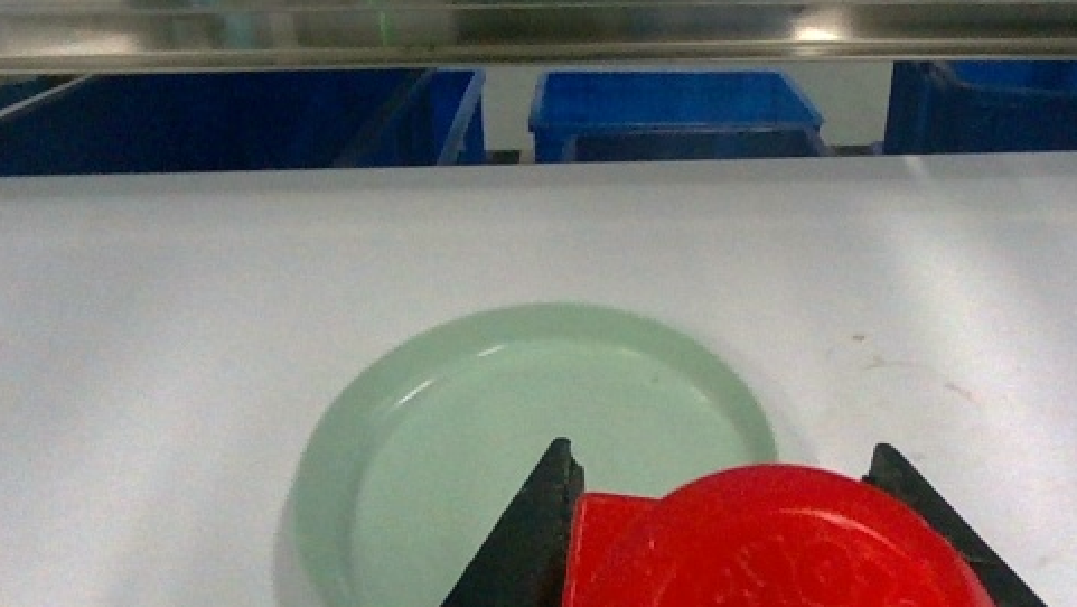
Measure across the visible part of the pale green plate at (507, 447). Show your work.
Real size ~ 18.7 cm
Edges: (277, 579), (693, 341)
Size in pixels = sqrt((693 - 277)**2 + (579 - 341)**2) = 479 px
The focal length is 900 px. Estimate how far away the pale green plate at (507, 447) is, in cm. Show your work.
Depth = focal length * real size / size in pixels = 900 * 18.7 / 479 = 35.1 cm
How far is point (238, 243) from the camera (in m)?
0.492
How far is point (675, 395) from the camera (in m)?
0.389
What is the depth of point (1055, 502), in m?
0.353
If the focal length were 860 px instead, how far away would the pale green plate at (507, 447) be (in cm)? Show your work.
Depth = focal length * real size / size in pixels = 860 * 18.7 / 479 = 33.6 cm
